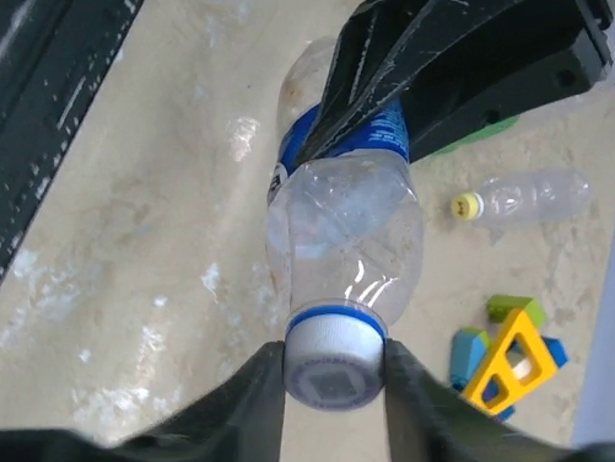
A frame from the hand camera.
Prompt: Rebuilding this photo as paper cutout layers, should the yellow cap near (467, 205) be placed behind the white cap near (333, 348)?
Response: yes

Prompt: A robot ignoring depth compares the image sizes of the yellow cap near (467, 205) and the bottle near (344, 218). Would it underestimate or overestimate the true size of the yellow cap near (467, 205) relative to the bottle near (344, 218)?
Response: underestimate

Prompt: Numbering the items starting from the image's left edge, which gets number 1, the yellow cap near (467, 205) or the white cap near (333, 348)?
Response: the white cap

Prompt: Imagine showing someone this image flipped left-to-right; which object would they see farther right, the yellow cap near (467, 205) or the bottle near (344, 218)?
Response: the bottle

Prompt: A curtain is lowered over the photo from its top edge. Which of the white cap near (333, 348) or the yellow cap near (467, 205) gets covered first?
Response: the yellow cap

